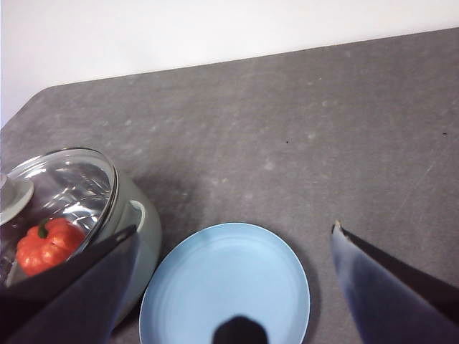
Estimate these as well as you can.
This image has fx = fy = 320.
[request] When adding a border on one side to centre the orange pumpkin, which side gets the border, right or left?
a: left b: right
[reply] a
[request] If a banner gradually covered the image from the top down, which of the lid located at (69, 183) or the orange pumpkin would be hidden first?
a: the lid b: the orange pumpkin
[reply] a
